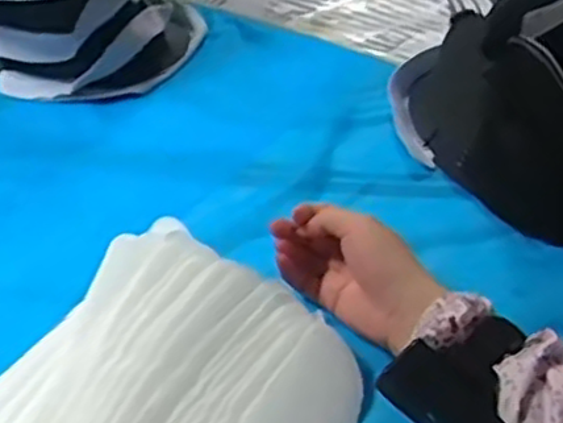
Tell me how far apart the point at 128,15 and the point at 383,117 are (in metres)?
0.266

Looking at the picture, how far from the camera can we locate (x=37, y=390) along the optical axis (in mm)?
518

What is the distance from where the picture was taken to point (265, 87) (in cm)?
80.4

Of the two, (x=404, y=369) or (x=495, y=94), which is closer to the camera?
(x=404, y=369)

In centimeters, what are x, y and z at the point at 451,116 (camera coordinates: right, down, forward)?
(13.9, -7.7, 67.4)

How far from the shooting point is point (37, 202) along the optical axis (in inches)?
28.40

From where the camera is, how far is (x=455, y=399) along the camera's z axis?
44.3 cm

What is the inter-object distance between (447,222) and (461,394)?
0.212m

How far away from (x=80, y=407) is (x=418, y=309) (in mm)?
211

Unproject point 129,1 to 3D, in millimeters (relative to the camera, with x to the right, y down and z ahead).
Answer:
(-143, -197, 802)

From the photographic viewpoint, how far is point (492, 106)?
2.029ft

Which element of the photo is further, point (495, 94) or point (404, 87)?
point (404, 87)

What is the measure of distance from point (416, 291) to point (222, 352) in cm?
12.6

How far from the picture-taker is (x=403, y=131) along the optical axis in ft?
2.341

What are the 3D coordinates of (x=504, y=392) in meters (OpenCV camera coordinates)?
(0.121, 0.098, 0.443)

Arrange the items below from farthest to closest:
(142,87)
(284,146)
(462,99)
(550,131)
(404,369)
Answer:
(142,87), (284,146), (462,99), (550,131), (404,369)

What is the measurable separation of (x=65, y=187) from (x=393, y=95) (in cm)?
29.9

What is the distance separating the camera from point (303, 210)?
57.6 centimetres

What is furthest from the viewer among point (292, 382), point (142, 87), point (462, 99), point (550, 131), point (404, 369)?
point (142, 87)

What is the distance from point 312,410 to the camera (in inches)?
19.89

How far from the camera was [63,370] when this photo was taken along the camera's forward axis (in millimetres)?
521

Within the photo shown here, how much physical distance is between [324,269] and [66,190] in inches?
10.27
